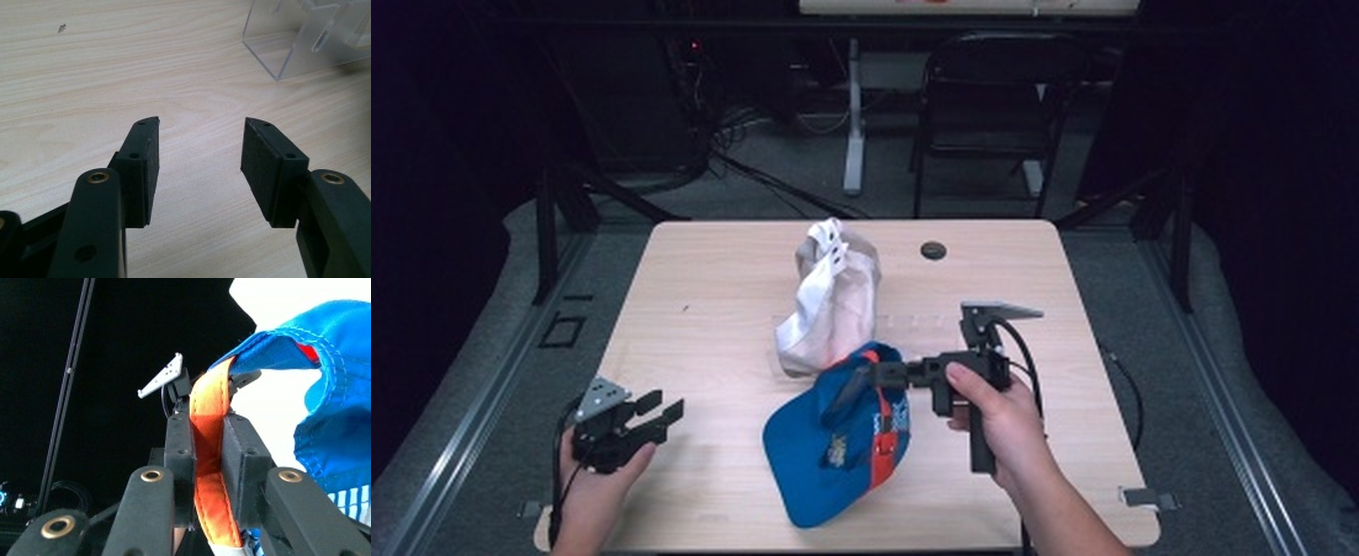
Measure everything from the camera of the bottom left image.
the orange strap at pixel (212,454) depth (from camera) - 11.8 cm
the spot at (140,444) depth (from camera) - 129.4 cm
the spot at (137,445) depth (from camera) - 129.2 cm
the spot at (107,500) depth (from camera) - 132.6 cm
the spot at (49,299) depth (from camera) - 103.3 cm
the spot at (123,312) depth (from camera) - 111.5 cm
